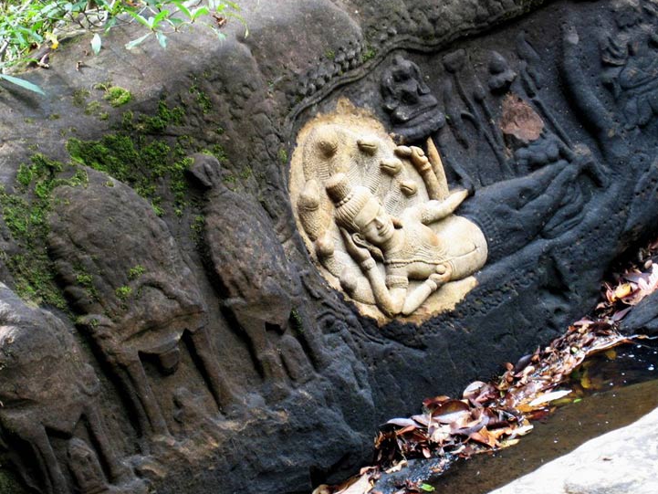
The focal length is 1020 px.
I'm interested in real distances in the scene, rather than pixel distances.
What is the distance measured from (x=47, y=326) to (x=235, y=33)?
1.59m

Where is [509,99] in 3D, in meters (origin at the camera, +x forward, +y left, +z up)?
(5.59, -0.99, 0.80)

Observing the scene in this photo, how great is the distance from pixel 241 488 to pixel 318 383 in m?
0.55

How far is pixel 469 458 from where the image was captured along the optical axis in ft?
13.9

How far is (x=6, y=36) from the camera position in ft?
13.1

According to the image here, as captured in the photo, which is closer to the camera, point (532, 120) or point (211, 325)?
point (211, 325)

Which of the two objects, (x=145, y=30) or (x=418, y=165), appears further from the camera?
(x=418, y=165)

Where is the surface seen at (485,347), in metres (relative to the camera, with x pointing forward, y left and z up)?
(4.88, -0.75, -0.48)

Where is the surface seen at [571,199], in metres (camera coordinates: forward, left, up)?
(5.49, -1.30, 0.25)

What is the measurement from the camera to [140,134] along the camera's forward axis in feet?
12.8

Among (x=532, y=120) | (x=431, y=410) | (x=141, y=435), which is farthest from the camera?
(x=532, y=120)

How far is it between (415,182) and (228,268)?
1.39m

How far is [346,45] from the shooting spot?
188 inches

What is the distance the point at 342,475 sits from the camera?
13.8ft

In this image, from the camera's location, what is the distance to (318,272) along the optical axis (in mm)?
4406

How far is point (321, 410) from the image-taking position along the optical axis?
13.5 feet

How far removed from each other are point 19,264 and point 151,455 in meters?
0.82

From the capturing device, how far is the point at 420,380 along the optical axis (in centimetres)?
459

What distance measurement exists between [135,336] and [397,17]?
2285mm

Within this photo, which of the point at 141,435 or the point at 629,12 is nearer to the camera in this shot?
the point at 141,435

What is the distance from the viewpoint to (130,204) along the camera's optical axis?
375 cm

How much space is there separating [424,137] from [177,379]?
1993mm

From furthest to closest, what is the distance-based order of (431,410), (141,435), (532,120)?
1. (532,120)
2. (431,410)
3. (141,435)
